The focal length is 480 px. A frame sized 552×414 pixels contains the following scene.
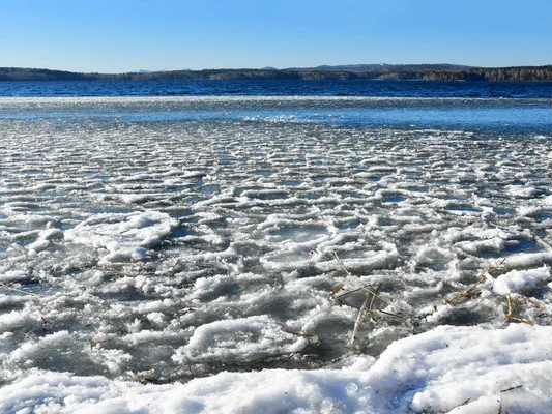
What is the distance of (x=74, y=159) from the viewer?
27.2 feet

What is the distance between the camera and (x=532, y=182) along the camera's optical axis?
640 cm

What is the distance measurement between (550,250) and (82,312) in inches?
133

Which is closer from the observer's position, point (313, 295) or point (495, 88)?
point (313, 295)

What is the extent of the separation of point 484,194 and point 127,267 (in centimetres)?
423

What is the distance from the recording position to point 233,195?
18.7 feet

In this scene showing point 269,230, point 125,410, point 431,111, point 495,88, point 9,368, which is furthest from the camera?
point 495,88

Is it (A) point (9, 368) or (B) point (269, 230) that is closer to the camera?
(A) point (9, 368)

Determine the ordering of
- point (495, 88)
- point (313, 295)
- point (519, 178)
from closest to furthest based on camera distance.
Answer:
point (313, 295) → point (519, 178) → point (495, 88)

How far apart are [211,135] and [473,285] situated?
9753mm

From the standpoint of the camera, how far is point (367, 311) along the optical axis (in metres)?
2.79

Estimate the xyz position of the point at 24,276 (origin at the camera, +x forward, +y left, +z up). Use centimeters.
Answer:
(327, 172, -48)

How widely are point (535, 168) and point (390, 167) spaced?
2255 millimetres

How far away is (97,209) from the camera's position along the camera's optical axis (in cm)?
504

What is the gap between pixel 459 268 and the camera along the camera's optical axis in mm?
3415

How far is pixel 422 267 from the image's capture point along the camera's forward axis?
344 cm

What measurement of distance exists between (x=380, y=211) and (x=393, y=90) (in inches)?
1768

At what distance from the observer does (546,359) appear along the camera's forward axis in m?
2.13

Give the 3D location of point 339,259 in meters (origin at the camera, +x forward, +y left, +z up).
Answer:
(3.61, -0.48, -0.39)

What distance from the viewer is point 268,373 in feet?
6.90

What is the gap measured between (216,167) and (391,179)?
276 cm

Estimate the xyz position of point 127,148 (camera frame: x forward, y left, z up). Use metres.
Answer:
(9.73, 3.01, 1.19)

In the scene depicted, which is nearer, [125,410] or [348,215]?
[125,410]
